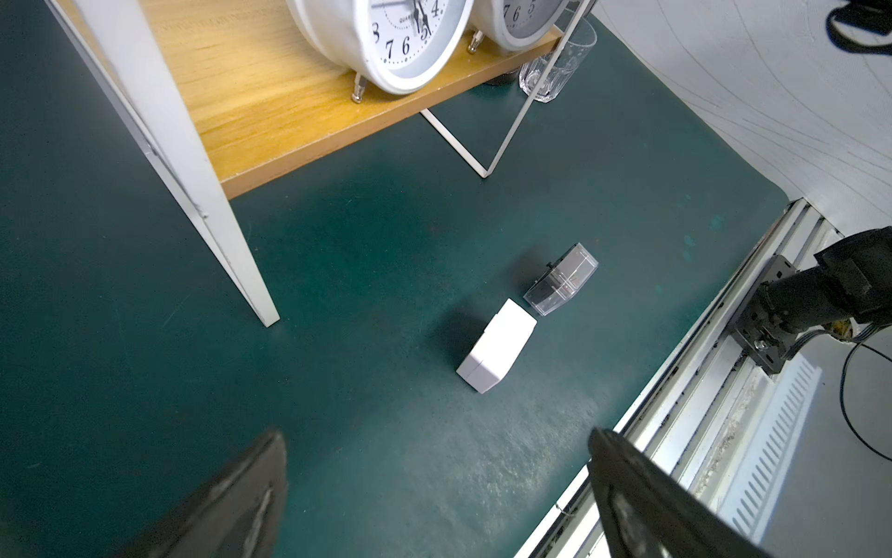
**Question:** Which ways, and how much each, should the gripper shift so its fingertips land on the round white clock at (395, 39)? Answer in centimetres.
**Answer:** left: 2.2, then up: 11.3, then forward: 11.7

